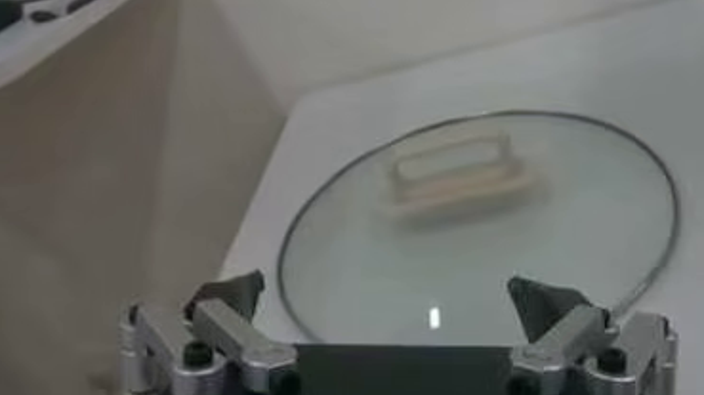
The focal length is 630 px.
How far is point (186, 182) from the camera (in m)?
0.857
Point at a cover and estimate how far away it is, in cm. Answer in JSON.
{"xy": [516, 256], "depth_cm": 40.2}
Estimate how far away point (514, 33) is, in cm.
70.4
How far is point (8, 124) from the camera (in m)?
0.844
